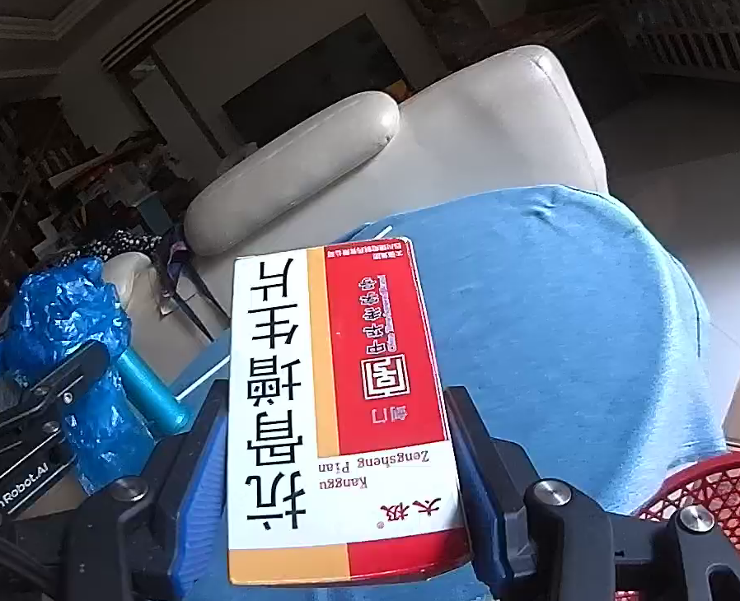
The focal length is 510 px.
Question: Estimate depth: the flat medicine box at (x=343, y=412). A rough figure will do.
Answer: 103 millimetres

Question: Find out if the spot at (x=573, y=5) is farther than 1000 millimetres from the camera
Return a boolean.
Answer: true

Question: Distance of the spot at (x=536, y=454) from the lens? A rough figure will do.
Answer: 394 millimetres

